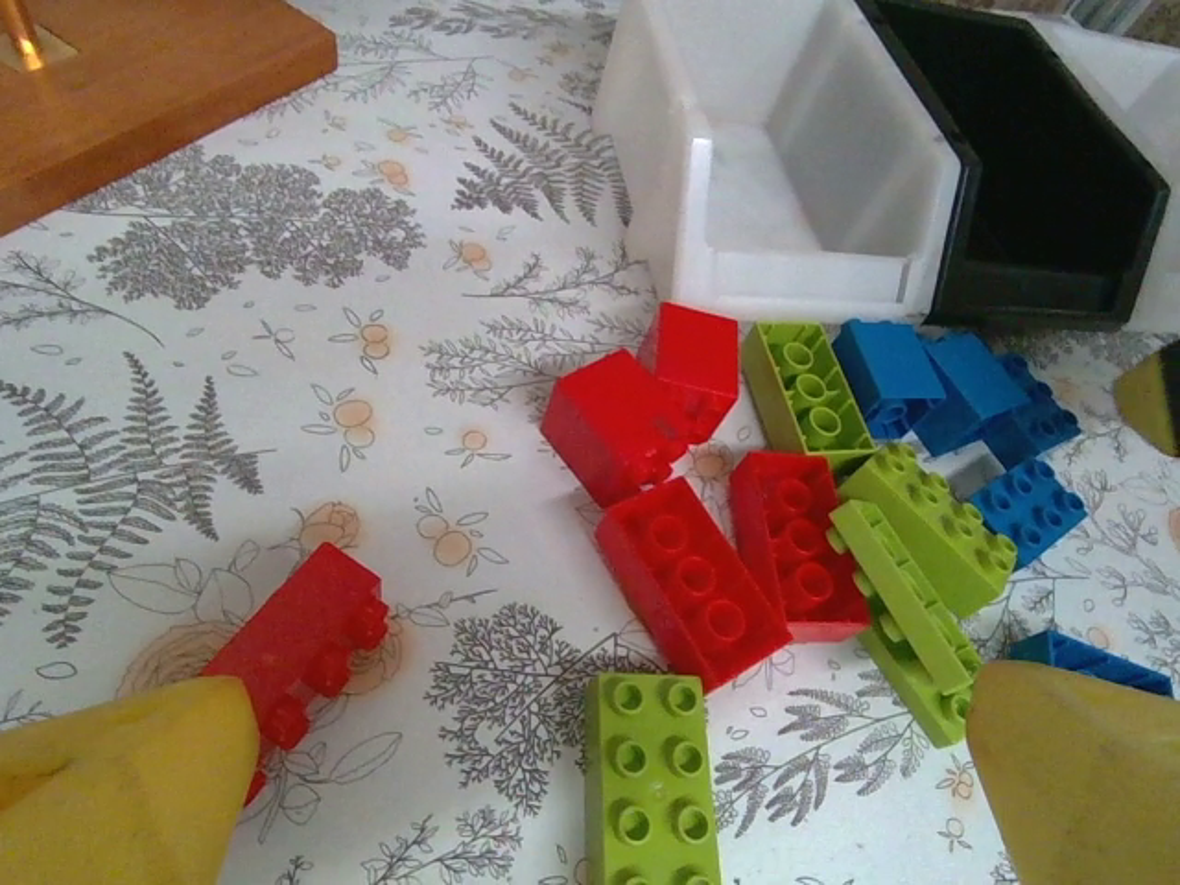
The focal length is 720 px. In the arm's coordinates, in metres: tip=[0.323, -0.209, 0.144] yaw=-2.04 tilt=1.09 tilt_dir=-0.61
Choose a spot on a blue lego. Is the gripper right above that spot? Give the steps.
Blue lego: pixel (882, 358)
Spot straight below the gripper: (489, 834)
Offset right in the picture ~ 0.139 m
Offset up in the picture ~ 0.168 m
Picture right, in the arm's axes = (cos(yaw), sin(yaw)) = (cos(-2.04), sin(-2.04)) = (-0.452, -0.892)
Picture up, in the arm's axes = (-sin(yaw), cos(yaw)) = (0.892, -0.452)
Move = offset right * picture right + offset up * picture up = 0.139 * (-0.452, -0.892) + 0.168 * (0.892, -0.452) = (0.087, -0.200) m
Target = tip + move = (0.323, -0.209) + (0.087, -0.200) = (0.410, -0.409) m
Length of the move = sqrt(0.087**2 + (-0.200)**2) = 0.218 m
Lined up (within 0.02 m)? 0.218 >= 0.02, so no
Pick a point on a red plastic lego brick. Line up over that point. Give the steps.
Red plastic lego brick: pixel (710, 622)
Spot straight below the gripper: (489, 834)
Offset right in the picture ~ 0.061 m
Offset up in the picture ~ 0.058 m
Picture right, in the arm's axes = (cos(yaw), sin(yaw)) = (cos(-2.04), sin(-2.04)) = (-0.452, -0.892)
Picture up, in the arm's axes = (-sin(yaw), cos(yaw)) = (0.892, -0.452)
Move = offset right * picture right + offset up * picture up = 0.061 * (-0.452, -0.892) + 0.058 * (0.892, -0.452) = (0.024, -0.081) m
Target = tip + move = (0.323, -0.209) + (0.024, -0.081) = (0.347, -0.290) m
Length of the move = sqrt(0.024**2 + (-0.081)**2) = 0.084 m
Lined up to begin with (within 0.02 m)? 0.084 >= 0.02, so no
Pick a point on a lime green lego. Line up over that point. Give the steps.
Lime green lego: pixel (649, 788)
Spot straight below the gripper: (489, 834)
Offset right in the picture ~ 0.040 m
Offset up in the picture ~ 0.010 m
Picture right, in the arm's axes = (cos(yaw), sin(yaw)) = (cos(-2.04), sin(-2.04)) = (-0.452, -0.892)
Picture up, in the arm's axes = (-sin(yaw), cos(yaw)) = (0.892, -0.452)
Move = offset right * picture right + offset up * picture up = 0.040 * (-0.452, -0.892) + 0.010 * (0.892, -0.452) = (-0.009, -0.040) m
Target = tip + move = (0.323, -0.209) + (-0.009, -0.040) = (0.314, -0.249) m
Length of the move = sqrt((-0.009)**2 + (-0.040)**2) = 0.041 m
Lined up to begin with (within 0.02 m)? 0.041 >= 0.02, so no
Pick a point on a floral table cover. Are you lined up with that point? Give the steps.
Floral table cover: pixel (288, 342)
Spot straight below the gripper: (489, 834)
Offset right in the picture ~ -0.086 m
Offset up in the picture ~ 0.157 m
Picture right, in the arm's axes = (cos(yaw), sin(yaw)) = (cos(-2.04), sin(-2.04)) = (-0.452, -0.892)
Picture up, in the arm's axes = (-sin(yaw), cos(yaw)) = (0.892, -0.452)
Move = offset right * picture right + offset up * picture up = -0.086 * (-0.452, -0.892) + 0.157 * (0.892, -0.452) = (0.179, 0.006) m
Target = tip + move = (0.323, -0.209) + (0.179, 0.006) = (0.502, -0.203) m
Length of the move = sqrt(0.179**2 + 0.006**2) = 0.179 m
Lined up (within 0.02 m)? 0.179 >= 0.02, so no
